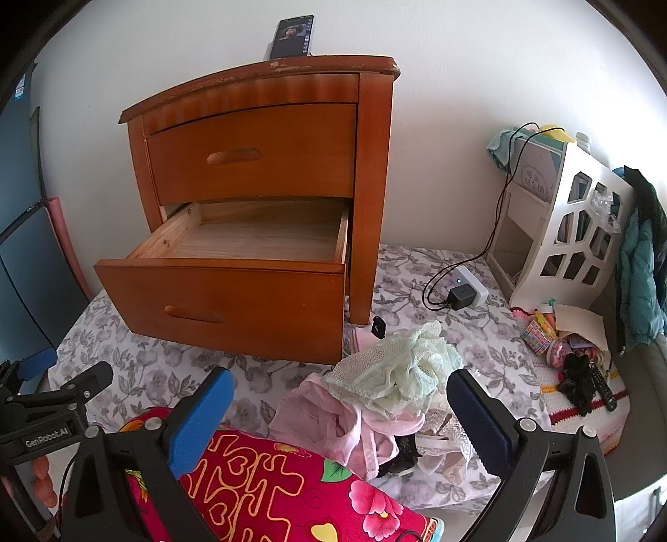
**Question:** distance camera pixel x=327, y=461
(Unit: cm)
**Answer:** 21

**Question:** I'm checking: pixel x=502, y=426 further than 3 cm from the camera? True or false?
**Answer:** true

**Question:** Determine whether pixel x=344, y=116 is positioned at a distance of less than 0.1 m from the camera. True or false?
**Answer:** false

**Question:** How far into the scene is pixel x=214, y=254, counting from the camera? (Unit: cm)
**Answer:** 43

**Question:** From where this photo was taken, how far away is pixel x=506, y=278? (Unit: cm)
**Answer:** 66

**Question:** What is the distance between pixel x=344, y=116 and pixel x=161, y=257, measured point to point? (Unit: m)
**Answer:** 0.41

